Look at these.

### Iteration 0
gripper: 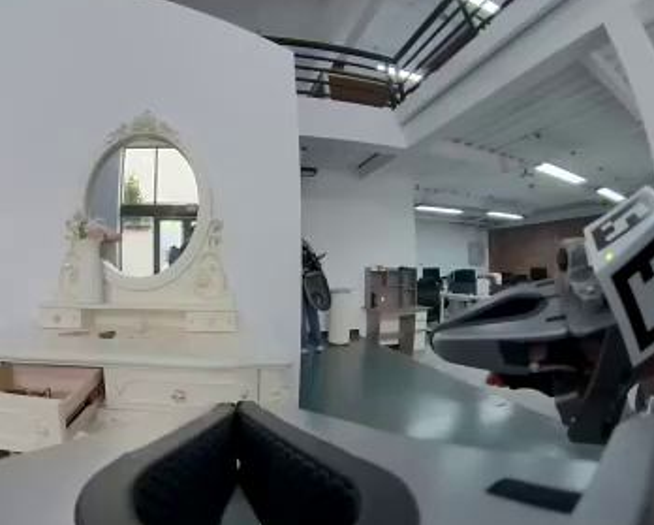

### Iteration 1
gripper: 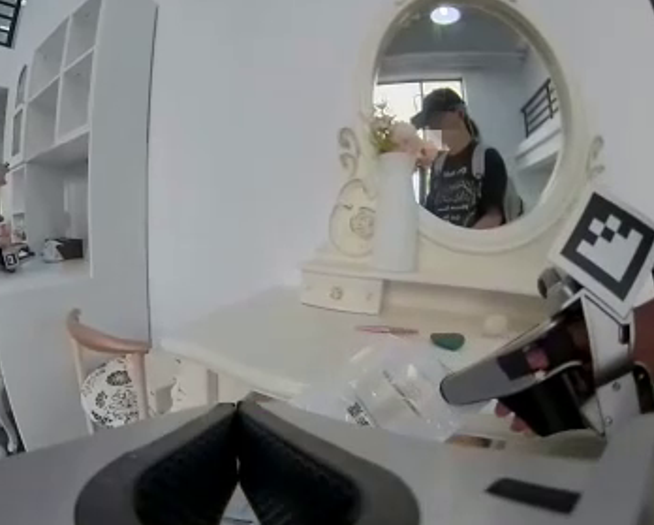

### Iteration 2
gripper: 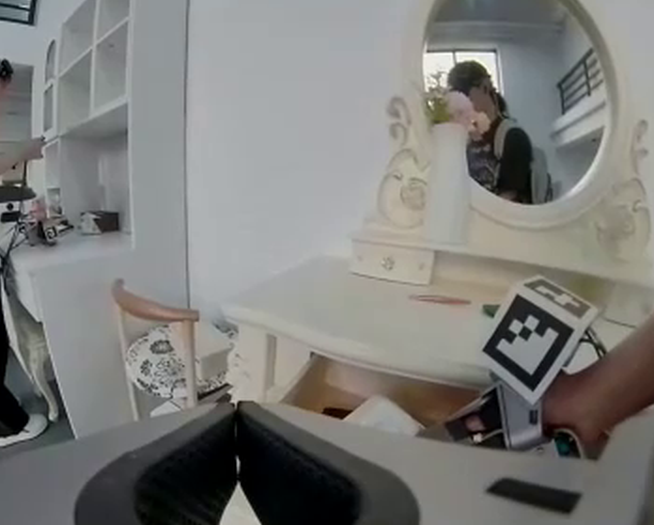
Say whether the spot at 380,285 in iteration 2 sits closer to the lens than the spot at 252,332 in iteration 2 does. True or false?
false
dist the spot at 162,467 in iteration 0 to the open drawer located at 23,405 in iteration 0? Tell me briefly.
Straight line: 58 centimetres.
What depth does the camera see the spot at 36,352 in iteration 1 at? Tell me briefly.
Looks like 51 centimetres.
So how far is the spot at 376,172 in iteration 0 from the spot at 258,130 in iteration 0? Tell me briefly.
The distance is about 367 centimetres.
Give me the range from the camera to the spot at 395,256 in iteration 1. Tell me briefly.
I'd estimate 59 centimetres.
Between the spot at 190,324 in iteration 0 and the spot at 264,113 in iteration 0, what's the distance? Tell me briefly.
Around 92 centimetres, point to point.
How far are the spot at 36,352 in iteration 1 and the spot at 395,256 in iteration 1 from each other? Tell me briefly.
Around 100 centimetres, point to point.
